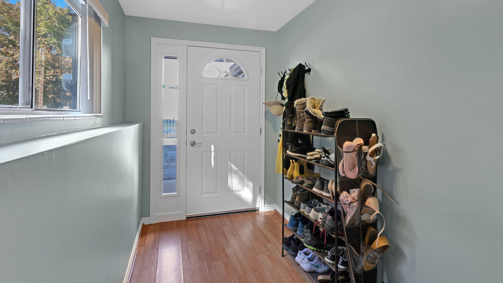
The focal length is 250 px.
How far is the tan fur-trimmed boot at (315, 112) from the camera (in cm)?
199.0
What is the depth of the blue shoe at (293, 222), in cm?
232.6
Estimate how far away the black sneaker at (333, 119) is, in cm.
173.4
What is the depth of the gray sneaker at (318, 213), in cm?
197.0
